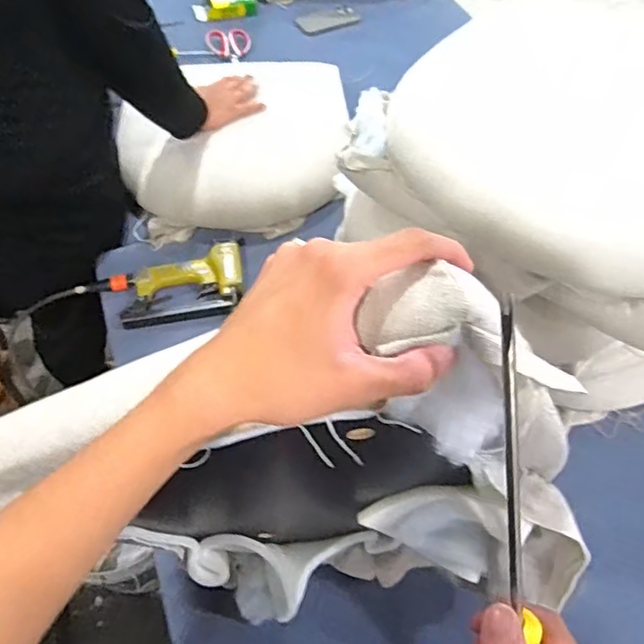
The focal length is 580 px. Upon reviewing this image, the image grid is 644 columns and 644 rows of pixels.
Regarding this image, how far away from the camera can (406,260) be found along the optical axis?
28.9 cm

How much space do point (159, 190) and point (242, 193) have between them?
0.466 feet

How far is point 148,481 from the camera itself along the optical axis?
280 millimetres

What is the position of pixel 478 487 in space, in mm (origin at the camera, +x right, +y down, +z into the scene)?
(136, 143, 522)

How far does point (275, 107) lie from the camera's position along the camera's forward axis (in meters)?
1.077

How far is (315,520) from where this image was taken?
0.687 meters

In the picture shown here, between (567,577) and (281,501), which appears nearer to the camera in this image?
(567,577)

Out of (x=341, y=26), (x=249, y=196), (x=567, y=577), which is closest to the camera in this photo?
(x=567, y=577)

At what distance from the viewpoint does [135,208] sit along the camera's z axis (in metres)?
1.013

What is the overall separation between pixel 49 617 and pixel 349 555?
0.459 m

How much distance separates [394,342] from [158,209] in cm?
76.8

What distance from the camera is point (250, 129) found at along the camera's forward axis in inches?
40.36

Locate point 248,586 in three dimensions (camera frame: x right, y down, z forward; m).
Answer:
(-0.084, 0.297, 0.670)

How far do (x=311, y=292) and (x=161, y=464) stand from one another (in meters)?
0.109

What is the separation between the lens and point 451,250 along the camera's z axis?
305 millimetres

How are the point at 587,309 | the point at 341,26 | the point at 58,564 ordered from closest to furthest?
the point at 58,564 → the point at 587,309 → the point at 341,26

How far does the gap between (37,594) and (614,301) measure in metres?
0.587

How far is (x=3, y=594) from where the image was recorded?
261 millimetres

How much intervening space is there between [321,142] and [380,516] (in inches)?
26.54

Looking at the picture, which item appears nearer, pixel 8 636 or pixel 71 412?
pixel 8 636

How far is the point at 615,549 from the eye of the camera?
2.503 ft

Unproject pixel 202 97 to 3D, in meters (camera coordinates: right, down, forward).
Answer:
(-0.216, -0.405, 1.008)
